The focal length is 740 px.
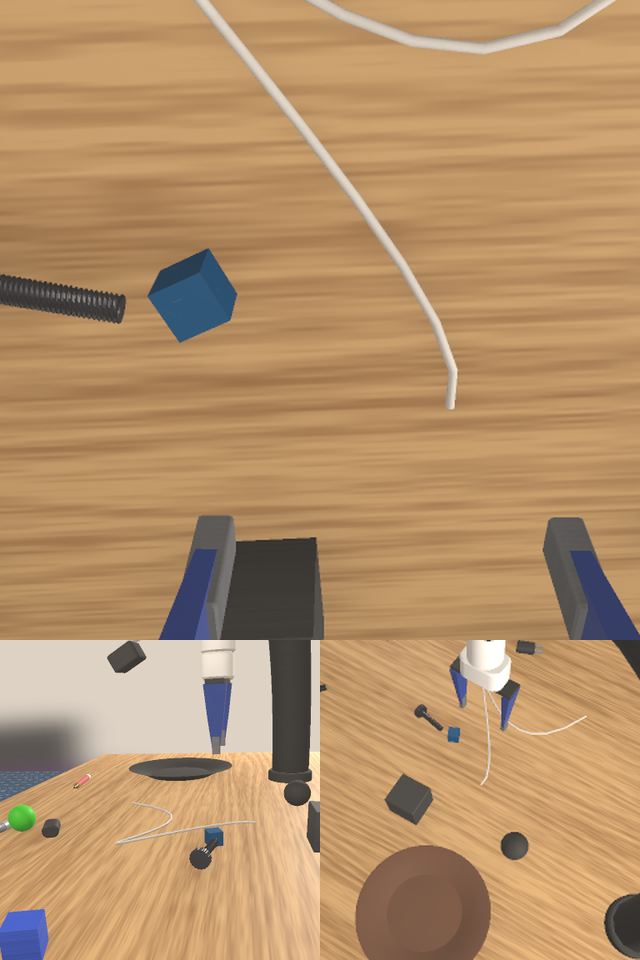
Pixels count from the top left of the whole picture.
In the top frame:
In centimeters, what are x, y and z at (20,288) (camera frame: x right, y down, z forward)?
(-9.4, -1.0, 23.7)

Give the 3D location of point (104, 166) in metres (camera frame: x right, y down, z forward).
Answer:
(-0.067, -0.048, 0.232)

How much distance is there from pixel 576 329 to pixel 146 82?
164mm

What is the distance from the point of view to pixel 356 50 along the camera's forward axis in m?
0.214

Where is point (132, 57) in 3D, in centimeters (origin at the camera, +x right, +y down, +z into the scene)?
(-5.4, -7.6, 21.6)

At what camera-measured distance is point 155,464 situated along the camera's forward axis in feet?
0.951

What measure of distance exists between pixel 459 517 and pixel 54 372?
0.549ft

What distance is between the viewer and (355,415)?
0.277 meters

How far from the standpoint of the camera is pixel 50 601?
32.8 centimetres

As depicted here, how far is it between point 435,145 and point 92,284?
0.401ft

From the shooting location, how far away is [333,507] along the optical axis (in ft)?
0.982

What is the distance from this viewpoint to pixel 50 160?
0.232 m

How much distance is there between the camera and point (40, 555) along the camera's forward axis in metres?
0.314

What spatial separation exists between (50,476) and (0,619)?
3.51 inches

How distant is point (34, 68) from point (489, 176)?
0.139 m

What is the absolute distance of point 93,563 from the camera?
316 millimetres

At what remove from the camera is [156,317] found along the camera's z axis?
0.847 feet
